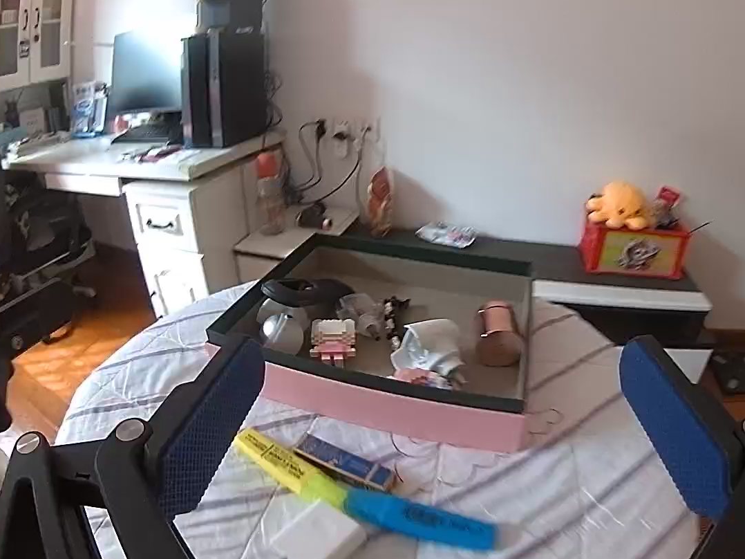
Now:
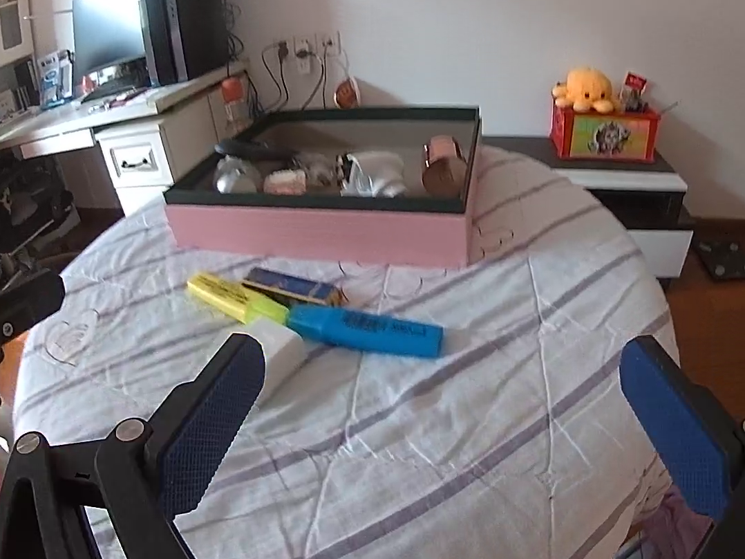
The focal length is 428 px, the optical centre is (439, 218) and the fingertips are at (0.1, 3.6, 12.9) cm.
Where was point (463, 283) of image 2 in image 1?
[513, 473]
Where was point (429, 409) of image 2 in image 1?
out of view
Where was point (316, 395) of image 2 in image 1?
out of view
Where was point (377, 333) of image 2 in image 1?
[436, 527]
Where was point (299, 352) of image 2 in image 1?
[358, 536]
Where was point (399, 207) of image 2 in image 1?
[456, 400]
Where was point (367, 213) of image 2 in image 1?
[423, 401]
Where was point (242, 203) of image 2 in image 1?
[292, 365]
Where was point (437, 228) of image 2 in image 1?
[493, 421]
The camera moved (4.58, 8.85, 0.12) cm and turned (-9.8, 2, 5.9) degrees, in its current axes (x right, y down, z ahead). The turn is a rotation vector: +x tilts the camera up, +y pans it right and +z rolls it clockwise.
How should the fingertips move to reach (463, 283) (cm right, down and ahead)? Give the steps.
In image 1: (513, 473)
Lens distortion: too large to triangulate
Depth by eye ≈ 30.5 cm
Right of the camera = (x − centre x) × depth / focal length = (463 − 439) × 30.5 / 428 = 1.7 cm
Down from the camera = (y − centre y) × depth / focal length = (283 − 218) × 30.5 / 428 = 4.6 cm
From the fingertips = (right, down, depth) − fingertips = (1.7, 4.6, 30.5) − (0.1, 3.6, 12.9) = (1.6, 1.0, 17.6) cm
Would the fingertips close on that exact spot? no
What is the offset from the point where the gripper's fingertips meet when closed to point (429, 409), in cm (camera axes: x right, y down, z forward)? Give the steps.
In image 1: out of view, so can't triangulate
Depth by eye ≈ 21.2 cm
Right of the camera ≈ -0.5 cm
Down from the camera ≈ 10.2 cm
From the fingertips = (right, down, depth) − fingertips = (-0.5, 10.2, 21.2) − (0.1, 3.6, 12.9) = (-0.6, 6.6, 8.3) cm
Would the fingertips close on that exact spot? no
